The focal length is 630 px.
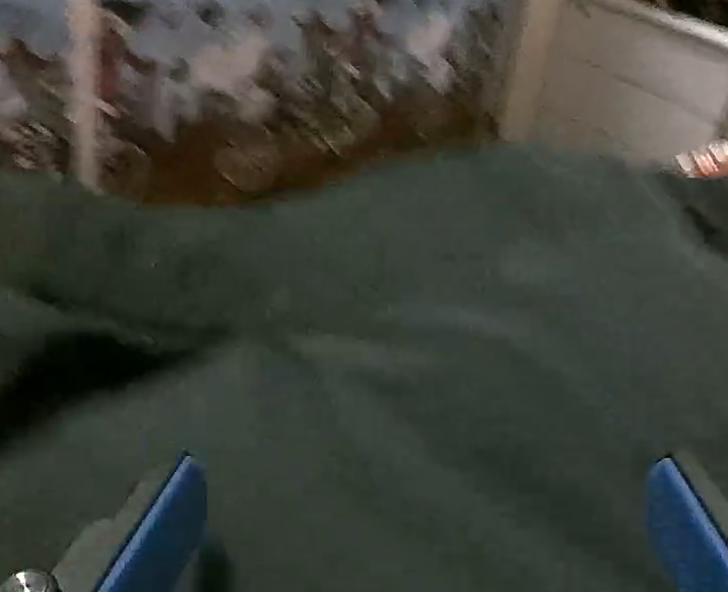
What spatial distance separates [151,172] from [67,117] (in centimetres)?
13.6

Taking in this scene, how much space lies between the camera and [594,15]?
42.49 inches

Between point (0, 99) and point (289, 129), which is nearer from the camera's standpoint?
point (0, 99)

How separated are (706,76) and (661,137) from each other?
152 millimetres

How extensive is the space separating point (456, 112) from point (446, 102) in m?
0.047

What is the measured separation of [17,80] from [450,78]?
2.286ft

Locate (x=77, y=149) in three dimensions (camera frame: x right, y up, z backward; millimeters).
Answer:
(-330, 164, -648)

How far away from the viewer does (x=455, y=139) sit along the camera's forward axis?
110.8 cm

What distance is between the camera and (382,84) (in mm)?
896

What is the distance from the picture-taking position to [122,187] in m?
0.712

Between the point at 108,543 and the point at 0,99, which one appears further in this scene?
the point at 0,99

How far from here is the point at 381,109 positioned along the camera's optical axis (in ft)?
3.027

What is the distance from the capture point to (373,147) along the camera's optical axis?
957 millimetres

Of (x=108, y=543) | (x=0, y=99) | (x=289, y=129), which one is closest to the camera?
(x=108, y=543)

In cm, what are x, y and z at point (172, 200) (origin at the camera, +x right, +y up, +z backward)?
(-24.8, 12.1, -77.0)

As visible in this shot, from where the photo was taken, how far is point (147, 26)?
2.021ft

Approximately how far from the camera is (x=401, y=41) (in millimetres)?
877

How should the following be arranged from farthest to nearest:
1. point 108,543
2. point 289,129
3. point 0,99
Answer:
point 289,129, point 0,99, point 108,543

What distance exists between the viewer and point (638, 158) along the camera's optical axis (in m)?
1.090

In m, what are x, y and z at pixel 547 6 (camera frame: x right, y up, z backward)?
(0.356, 0.576, -1.107)

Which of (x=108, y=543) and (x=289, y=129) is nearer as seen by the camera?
(x=108, y=543)

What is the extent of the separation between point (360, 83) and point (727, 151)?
520 mm

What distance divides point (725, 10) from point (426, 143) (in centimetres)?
62.0
